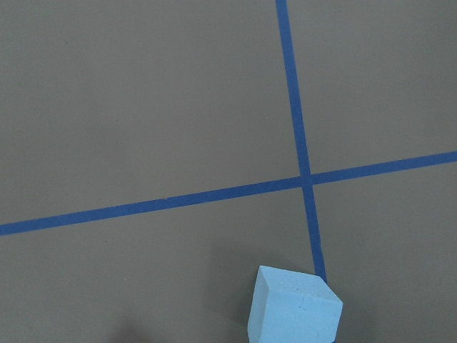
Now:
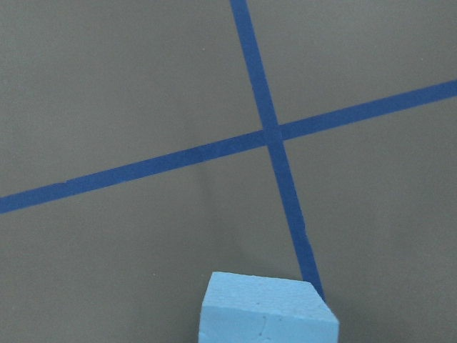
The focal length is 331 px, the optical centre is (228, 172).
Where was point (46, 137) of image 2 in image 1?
[155, 168]
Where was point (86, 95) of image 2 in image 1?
[184, 141]
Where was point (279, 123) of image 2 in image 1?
[311, 173]
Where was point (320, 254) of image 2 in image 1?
[328, 259]
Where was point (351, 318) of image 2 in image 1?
[343, 300]
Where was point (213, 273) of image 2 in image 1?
[260, 266]
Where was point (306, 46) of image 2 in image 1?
[335, 123]
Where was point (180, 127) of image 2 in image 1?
[245, 169]
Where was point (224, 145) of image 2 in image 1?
[274, 184]
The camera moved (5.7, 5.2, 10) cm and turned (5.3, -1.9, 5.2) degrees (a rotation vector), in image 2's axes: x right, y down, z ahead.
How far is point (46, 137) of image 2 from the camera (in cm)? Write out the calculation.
Match in image 1: (155, 168)
Lens distortion: small
Without the rotation = (155, 168) rotated by (-5.3, 1.9, -5.2) degrees = (167, 205)
Disparity in x = 167 − 46 = 121 px
Pixels from centre = 167 − 228 = -61 px
Depth = (focal length × move right − pixels from centre × move ahead) ÷ disparity = (331 × 5.7 − (-61) × 10) ÷ 121 = (1886.7 − (-610)) ÷ 121 = 2496.7 ÷ 121 = 20.6 cm
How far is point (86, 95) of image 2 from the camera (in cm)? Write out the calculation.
Match in image 1: (184, 141)
Lens distortion: small
Without the rotation = (184, 141) rotated by (-5.3, 1.9, -5.2) degrees = (194, 175)
Disparity in x = 194 − 86 = 108 px
Pixels from centre = 194 − 228 = -34 px
Depth = (focal length × move right − pixels from centre × move ahead) ÷ disparity = (331 × 5.7 − (-34) × 10) ÷ 108 = (1886.7 − (-340)) ÷ 108 = 2226.7 ÷ 108 = 20.6 cm
